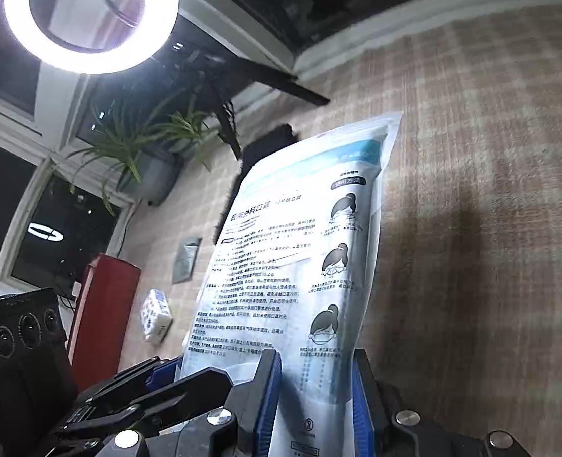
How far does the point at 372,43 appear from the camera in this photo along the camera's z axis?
0.365 meters

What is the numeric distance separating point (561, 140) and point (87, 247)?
44.76 inches

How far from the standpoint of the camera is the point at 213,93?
0.390 metres

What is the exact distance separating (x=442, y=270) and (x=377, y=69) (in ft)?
0.880

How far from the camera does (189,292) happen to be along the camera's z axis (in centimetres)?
40.6

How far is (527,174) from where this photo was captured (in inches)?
6.02

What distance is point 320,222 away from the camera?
14.2 cm

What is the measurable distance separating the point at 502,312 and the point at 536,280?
0.028 m

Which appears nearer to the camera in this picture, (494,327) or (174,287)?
(494,327)

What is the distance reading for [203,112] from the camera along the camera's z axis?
1.752 feet

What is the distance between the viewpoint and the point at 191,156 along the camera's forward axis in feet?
2.263

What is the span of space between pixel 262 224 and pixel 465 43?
0.294 m

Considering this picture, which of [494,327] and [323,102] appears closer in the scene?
[494,327]

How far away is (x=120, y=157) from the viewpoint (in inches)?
25.25

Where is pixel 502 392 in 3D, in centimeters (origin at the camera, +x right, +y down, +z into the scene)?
(11.3, 8.0, 11.2)

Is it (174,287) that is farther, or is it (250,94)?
(250,94)

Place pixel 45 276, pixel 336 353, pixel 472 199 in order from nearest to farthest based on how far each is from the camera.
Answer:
pixel 336 353 < pixel 472 199 < pixel 45 276

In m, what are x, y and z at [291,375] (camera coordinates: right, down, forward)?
(0.003, 0.056, 0.110)

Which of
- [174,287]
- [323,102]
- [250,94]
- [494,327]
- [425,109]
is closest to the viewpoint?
[494,327]

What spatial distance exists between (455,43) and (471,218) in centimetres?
22.4

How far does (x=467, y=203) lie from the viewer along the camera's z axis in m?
0.179

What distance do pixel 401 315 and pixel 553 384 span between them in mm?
105

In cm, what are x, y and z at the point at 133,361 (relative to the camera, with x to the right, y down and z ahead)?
(-27.2, 22.5, 47.5)
